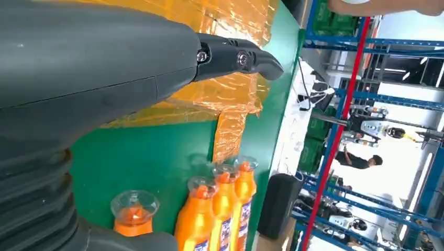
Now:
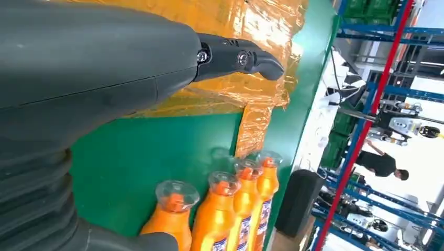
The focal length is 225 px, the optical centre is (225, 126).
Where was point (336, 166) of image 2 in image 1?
[314, 169]
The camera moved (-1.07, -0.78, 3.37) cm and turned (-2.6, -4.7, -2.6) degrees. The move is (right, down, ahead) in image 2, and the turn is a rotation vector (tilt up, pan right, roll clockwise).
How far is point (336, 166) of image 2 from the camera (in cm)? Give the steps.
Same point in image 1: (314, 169)
Lens distortion: small
Corrected for the turn = (314, 169) rotated by (2.6, 4.7, 2.6) degrees = (333, 164)
Shift in x = 333 - 336 = -3 px, too small to triangulate
Depth ≈ 254.5 cm
